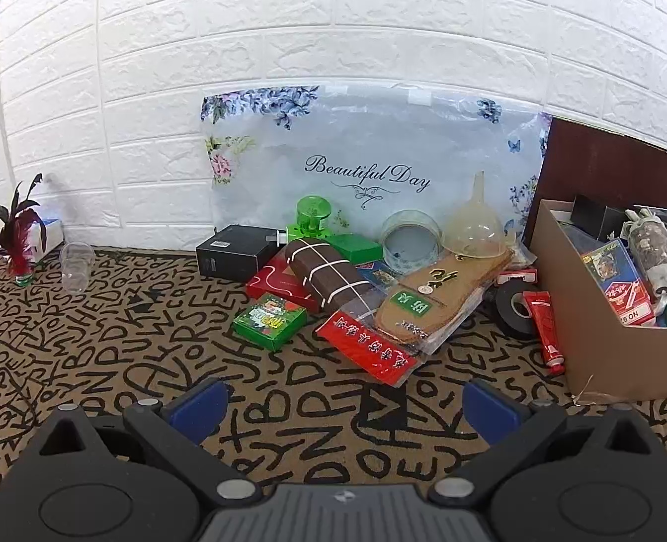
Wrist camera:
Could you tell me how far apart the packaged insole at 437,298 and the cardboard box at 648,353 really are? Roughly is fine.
~0.23 metres
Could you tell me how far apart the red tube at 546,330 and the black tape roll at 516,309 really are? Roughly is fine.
~0.05 metres
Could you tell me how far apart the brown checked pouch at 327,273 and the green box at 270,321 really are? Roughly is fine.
~0.08 metres
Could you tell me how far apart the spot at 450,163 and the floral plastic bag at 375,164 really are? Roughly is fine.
~0.10 metres
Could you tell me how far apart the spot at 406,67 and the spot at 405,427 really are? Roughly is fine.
~0.43 metres
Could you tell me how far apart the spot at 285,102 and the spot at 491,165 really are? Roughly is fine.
~0.29 metres
